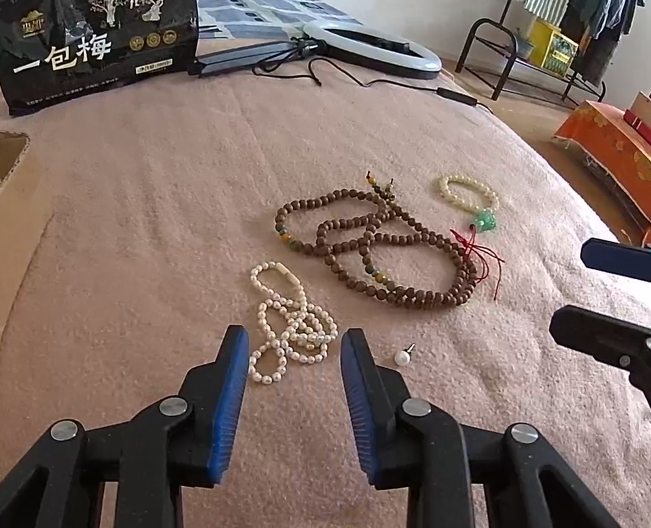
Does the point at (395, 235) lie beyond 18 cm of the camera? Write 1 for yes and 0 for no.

1

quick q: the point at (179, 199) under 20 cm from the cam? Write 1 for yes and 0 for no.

0

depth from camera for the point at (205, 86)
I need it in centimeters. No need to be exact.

36 cm

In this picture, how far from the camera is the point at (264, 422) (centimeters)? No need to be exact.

16 cm

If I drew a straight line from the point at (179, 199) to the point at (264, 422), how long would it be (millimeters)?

160 mm

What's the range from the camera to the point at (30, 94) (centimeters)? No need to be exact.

26 cm

